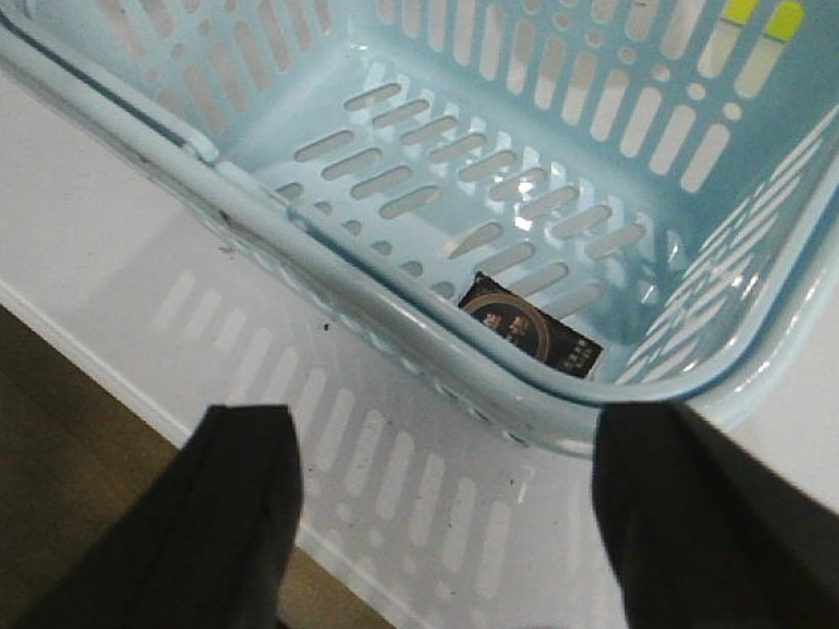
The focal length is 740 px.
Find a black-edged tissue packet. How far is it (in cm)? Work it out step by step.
Position in the image: (535, 333)
Edge pixels: (470, 291), (592, 367)
Size in the image = sqrt((592 - 470)^2 + (367 - 291)^2) = 144 px
Actual size ≈ 7.1 cm
Distance = focal length * actual size / size in the image = 740 * 7.1 / 144 = 36.5 cm
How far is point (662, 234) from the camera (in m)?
0.422
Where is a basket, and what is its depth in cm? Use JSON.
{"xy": [641, 123], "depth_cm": 39.4}
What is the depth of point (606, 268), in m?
0.412
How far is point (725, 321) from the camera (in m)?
0.213
